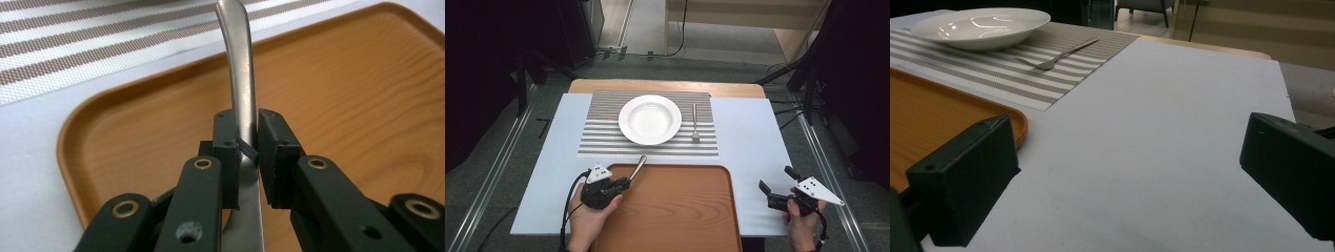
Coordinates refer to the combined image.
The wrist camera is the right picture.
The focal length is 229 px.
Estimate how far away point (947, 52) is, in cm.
36.7
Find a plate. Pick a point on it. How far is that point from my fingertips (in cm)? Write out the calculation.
Where the fingertips would meet: at (1130, 139), depth ≈ 11.2 cm
Plate: at (979, 25), depth ≈ 43.9 cm
Forward = object depth - fingertip depth = 43.9 - 11.2 = 32.7 cm
Right of the fingertips ≈ -26.5 cm
Down from the fingertips ≈ -20.1 cm
Distance = sqrt(forward^2 + right^2 + down^2) = sqrt(32.7^2 + (-26.5)^2 + (-20.1)^2) = 46.6 cm
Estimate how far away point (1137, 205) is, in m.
0.150
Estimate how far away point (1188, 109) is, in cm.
24.2
